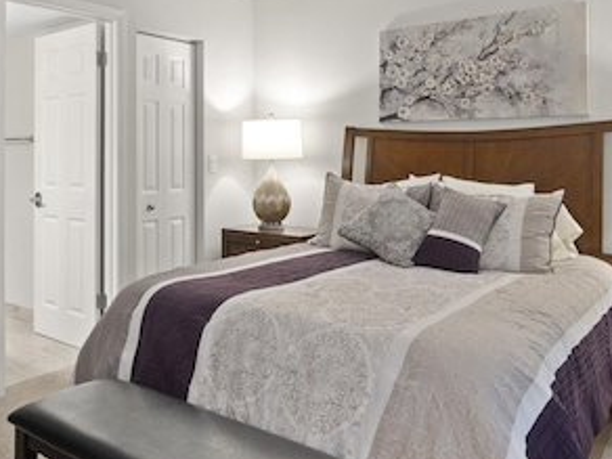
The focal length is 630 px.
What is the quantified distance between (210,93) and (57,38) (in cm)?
114

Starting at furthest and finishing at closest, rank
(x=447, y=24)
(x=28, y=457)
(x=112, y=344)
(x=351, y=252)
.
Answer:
(x=447, y=24) > (x=351, y=252) > (x=112, y=344) > (x=28, y=457)

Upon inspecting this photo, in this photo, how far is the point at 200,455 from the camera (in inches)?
66.1

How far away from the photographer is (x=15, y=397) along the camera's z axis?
3.27m

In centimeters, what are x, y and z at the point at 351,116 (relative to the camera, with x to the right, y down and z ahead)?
(30, -81, 447)

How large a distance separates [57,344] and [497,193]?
296 cm

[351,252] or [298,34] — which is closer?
[351,252]

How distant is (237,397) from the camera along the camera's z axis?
203 centimetres

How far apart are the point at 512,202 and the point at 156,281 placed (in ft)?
5.75

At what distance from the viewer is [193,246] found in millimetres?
4571

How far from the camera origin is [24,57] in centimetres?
468

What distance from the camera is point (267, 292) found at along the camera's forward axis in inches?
91.6

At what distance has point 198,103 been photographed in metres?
4.48

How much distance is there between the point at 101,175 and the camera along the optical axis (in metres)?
3.86

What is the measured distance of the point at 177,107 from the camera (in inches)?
171

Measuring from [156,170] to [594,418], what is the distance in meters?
2.88

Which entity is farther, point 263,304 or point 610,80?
point 610,80

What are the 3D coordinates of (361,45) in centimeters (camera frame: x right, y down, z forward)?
(37, -129, 436)

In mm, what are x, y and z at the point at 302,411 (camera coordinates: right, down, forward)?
(-22, 522, 1910)

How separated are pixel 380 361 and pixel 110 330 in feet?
3.59

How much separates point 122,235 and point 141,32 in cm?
133

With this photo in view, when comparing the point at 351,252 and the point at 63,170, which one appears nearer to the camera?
the point at 351,252

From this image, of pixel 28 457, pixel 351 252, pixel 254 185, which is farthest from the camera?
pixel 254 185
